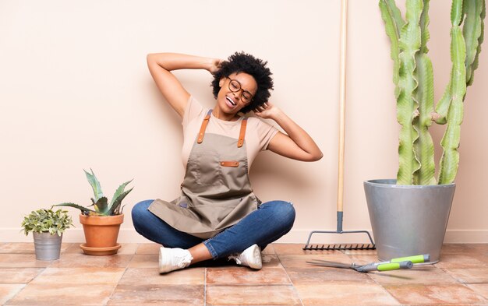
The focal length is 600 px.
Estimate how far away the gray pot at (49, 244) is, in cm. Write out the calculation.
Edge pixels: (33, 242), (61, 242)
True size ~ 11.8 cm
Apparent size = 61 - 33 = 28 px
Depth = focal length * true size / apparent size = 600 * 11.8 / 28 = 252.9 cm
